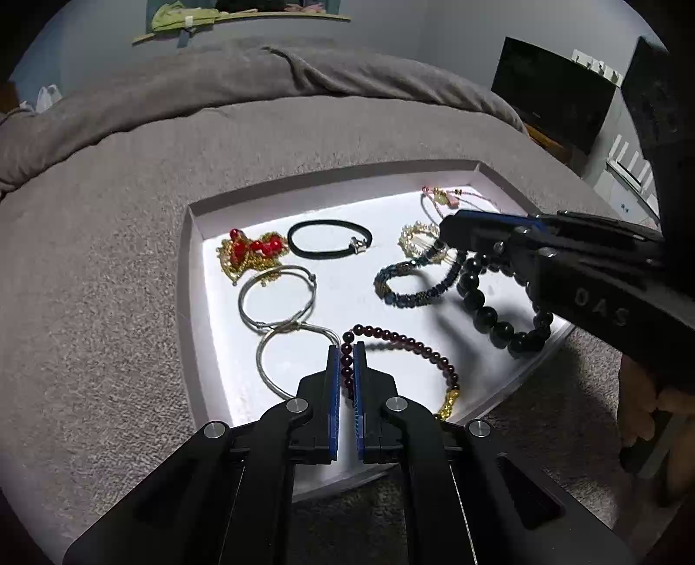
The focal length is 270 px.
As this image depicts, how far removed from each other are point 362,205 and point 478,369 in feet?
0.52

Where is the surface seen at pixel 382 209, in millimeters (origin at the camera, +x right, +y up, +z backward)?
(30, 67, -223)

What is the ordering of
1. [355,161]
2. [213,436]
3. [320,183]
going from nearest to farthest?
[213,436], [320,183], [355,161]

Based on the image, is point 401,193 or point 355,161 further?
point 355,161

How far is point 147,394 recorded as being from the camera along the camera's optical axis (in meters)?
0.11

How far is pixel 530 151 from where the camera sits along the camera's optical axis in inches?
18.42

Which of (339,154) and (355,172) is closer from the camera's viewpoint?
(355,172)

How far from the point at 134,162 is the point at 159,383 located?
0.34 m

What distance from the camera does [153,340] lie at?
0.13 meters

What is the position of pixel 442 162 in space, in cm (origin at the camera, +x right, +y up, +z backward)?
(9.5, 12.4, -23.4)

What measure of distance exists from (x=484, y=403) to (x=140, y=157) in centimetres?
48.3

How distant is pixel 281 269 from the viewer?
17.3 centimetres

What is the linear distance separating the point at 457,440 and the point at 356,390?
39 mm

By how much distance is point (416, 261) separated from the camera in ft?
0.60

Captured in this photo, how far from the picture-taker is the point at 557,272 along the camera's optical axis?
6.8cm

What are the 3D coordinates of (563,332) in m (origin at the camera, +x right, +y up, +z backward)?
(0.158, -0.033, -0.147)

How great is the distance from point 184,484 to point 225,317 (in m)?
0.11

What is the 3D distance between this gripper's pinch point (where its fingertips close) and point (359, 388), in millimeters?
42

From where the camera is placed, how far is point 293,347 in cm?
14.3

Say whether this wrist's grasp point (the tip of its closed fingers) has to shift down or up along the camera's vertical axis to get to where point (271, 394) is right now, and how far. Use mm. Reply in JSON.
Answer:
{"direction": "down", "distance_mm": 20}

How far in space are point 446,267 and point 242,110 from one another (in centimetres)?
45.7

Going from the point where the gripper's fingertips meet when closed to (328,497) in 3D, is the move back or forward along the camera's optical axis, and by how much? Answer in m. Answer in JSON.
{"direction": "back", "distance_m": 0.034}

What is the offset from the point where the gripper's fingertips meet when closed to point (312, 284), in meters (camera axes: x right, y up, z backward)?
(-0.022, 0.037, -0.040)

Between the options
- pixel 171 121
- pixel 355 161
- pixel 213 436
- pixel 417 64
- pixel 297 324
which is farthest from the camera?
pixel 417 64

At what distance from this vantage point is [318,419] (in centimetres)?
7.5

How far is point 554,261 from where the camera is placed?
2.67 inches

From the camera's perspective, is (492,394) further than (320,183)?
No
